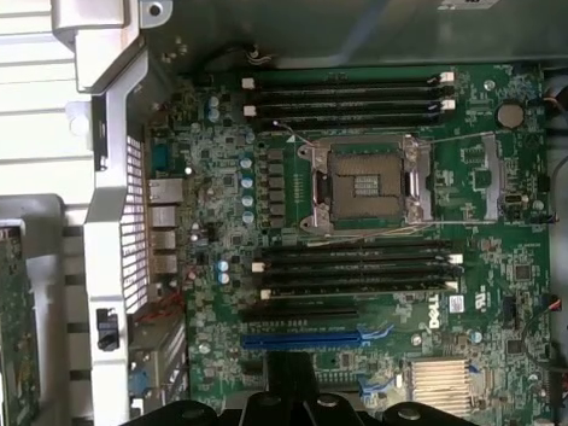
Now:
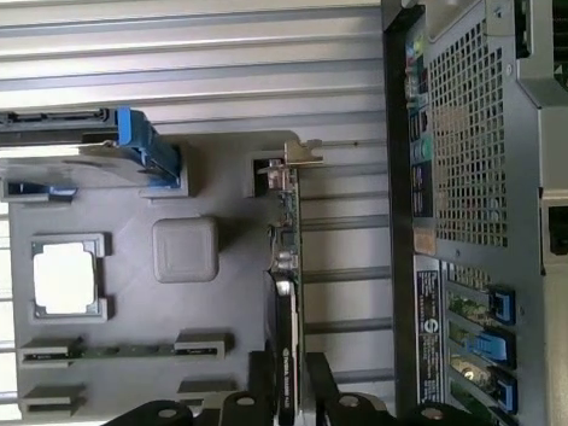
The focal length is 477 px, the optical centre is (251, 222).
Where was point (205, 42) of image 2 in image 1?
out of view
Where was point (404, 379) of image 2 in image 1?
hidden
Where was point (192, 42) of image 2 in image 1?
out of view
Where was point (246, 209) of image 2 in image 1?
hidden
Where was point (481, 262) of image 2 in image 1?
hidden
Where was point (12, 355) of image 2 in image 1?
out of view
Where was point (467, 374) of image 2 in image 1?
out of view
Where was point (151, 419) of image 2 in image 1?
on the gripper
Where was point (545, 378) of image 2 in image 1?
out of view
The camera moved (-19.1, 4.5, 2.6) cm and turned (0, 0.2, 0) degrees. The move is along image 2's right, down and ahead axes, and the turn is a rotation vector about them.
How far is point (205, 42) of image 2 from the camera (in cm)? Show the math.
In image 1: out of view, so can't triangulate
Depth by eye ≈ 36.0 cm
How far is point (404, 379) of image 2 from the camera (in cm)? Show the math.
In image 1: hidden, so can't triangulate
Depth by eye ≈ 34.6 cm
